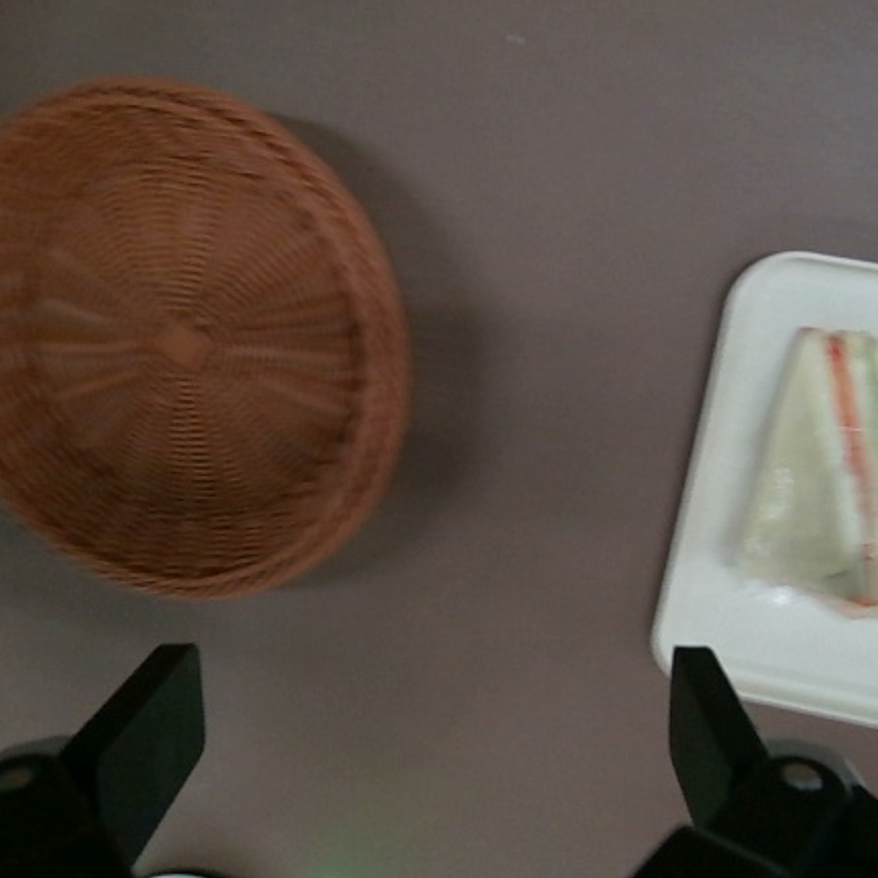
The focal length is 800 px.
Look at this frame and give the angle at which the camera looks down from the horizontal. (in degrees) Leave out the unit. 68
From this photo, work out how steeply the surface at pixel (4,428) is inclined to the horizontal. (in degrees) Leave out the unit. 53
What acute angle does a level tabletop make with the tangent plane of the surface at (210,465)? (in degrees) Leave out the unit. 5
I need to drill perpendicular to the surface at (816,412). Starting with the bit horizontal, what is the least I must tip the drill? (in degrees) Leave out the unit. 81
